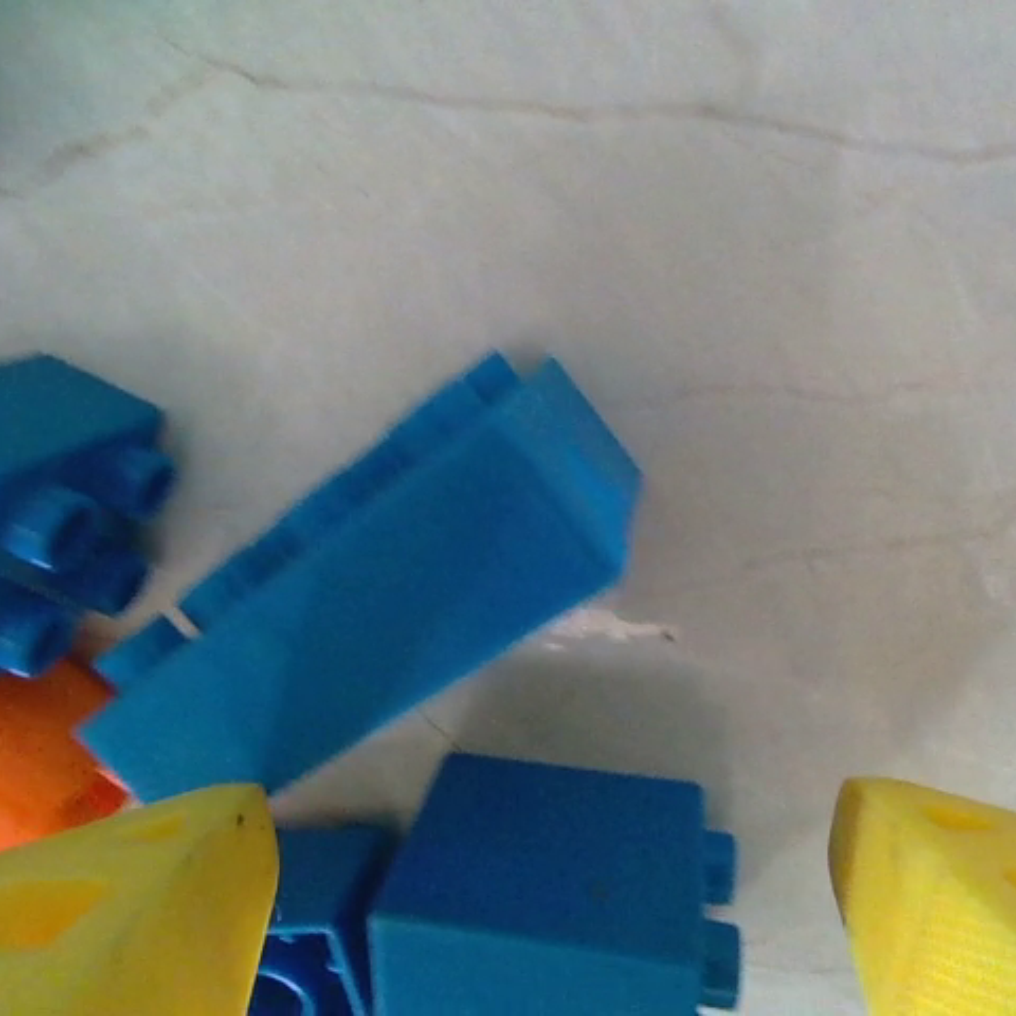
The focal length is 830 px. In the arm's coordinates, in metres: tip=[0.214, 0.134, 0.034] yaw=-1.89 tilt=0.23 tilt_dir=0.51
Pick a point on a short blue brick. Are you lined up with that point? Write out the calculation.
Short blue brick: at (557, 879)
Going straight down, the gripper lands at: (578, 705)
Gap right in the picture ~ 0.000 m
Gap up in the picture ~ -0.012 m
Picture right, in the arm's axes = (cos(yaw), sin(yaw)) = (cos(-1.89), sin(-1.89)) = (-0.314, -0.949)
Picture up, in the arm's axes = (-sin(yaw), cos(yaw)) = (0.949, -0.314)
Move = gap right * picture right + gap up * picture up = 0.000 * (-0.314, -0.949) + (-0.012) * (0.949, -0.314) = (-0.011, 0.004) m
New position = tip + move = (0.214, 0.134) + (-0.011, 0.004) = (0.203, 0.138) m
Length of the move = sqrt((-0.011)**2 + 0.004**2) = 0.012 m
Lined up (within 0.02 m)? 0.012 < 0.02, so yes
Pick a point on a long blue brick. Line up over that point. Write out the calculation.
Long blue brick: at (367, 593)
Going straight down, the gripper lands at: (578, 705)
Gap right in the picture ~ -0.016 m
Gap up in the picture ~ 0.030 m
Picture right, in the arm's axes = (cos(yaw), sin(yaw)) = (cos(-1.89), sin(-1.89)) = (-0.314, -0.949)
Picture up, in the arm's axes = (-sin(yaw), cos(yaw)) = (0.949, -0.314)
Move = gap right * picture right + gap up * picture up = -0.016 * (-0.314, -0.949) + 0.030 * (0.949, -0.314) = (0.033, 0.006) m
New position = tip + move = (0.214, 0.134) + (0.033, 0.006) = (0.247, 0.140) m
Length of the move = sqrt(0.033**2 + 0.006**2) = 0.034 m
Lined up before the move (within 0.02 m)? 0.034 >= 0.02, so no
